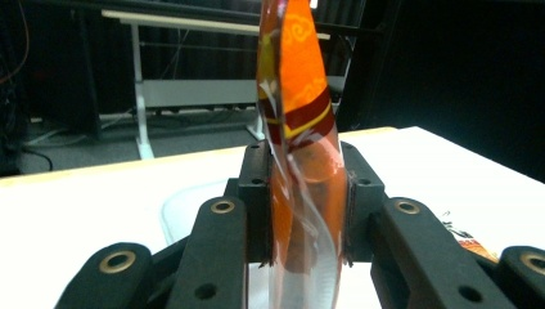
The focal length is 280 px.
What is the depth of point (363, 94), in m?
1.55
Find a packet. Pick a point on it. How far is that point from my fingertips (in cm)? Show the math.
Where the fingertips would meet: pixel (296, 173), depth ≈ 11.4 cm
Packet: pixel (293, 104), depth ≈ 7.0 cm
Forward = object depth − fingertip depth = 7.0 − 11.4 = -4.4 cm
Right of the fingertips ≈ -0.4 cm
Down from the fingertips ≈ -2.0 cm
Straight-line distance = √(forward² + right² + down²) = √((-4.4)² + (-0.4)² + (-2.0)²) = 4.8 cm
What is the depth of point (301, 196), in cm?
7.2
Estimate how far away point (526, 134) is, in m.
0.96
